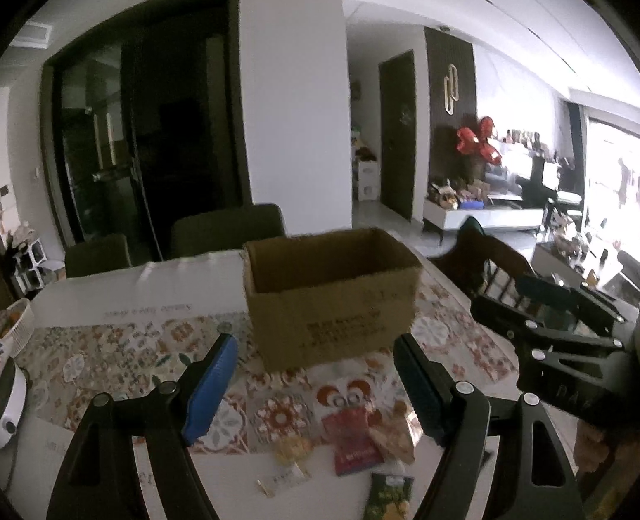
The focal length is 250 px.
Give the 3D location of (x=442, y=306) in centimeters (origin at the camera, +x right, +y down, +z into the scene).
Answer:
(24.5, 9.1, 46.0)

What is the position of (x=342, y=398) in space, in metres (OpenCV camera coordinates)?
(0.031, 0.187, 0.308)

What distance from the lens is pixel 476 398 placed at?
0.212ft

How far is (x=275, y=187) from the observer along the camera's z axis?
1394 mm

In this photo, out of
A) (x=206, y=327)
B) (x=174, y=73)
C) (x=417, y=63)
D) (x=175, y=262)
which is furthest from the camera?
(x=417, y=63)

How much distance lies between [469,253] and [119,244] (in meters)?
1.127

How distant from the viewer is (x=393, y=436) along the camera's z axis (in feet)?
0.734

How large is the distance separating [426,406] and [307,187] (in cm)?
144.8

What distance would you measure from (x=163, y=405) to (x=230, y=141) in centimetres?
151.7

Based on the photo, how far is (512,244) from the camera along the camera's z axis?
91.10 inches

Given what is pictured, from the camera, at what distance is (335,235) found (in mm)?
418

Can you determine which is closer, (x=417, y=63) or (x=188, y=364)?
(x=188, y=364)

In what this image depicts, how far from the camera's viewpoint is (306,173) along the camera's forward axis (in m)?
1.397

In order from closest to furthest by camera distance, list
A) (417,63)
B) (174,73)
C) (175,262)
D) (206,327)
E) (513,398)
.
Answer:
(513,398)
(206,327)
(175,262)
(174,73)
(417,63)

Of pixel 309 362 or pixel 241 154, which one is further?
pixel 241 154

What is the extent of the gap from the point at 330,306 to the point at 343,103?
4.395 feet

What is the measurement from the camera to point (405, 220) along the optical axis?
9.719 ft

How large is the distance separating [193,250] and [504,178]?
131.33 inches

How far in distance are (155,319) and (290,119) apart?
47.23 inches

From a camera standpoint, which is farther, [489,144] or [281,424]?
[489,144]

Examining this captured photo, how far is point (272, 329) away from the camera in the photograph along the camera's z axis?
30.0 centimetres

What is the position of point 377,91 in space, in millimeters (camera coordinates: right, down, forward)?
(826, -2408, 2974)

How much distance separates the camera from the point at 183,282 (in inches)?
22.84
